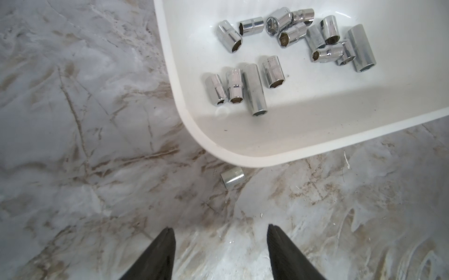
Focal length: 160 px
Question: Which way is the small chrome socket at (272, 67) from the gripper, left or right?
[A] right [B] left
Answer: A

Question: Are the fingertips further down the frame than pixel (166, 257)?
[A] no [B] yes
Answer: A

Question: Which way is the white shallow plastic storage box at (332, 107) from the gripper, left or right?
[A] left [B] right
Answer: B

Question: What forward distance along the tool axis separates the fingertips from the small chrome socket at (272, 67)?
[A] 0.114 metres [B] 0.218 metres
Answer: A

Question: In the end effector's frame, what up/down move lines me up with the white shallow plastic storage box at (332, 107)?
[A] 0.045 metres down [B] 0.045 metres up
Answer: B

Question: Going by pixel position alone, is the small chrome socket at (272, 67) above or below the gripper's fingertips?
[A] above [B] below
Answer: A

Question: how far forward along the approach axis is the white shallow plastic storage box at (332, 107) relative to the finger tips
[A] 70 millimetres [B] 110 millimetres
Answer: B

